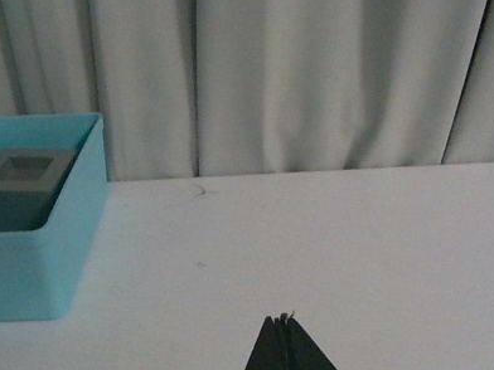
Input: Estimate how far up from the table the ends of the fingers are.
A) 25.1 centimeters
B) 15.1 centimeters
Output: A) 25.1 centimeters
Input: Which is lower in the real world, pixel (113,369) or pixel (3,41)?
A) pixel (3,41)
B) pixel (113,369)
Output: B) pixel (113,369)
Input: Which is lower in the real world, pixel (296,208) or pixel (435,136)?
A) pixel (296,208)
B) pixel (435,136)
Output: A) pixel (296,208)
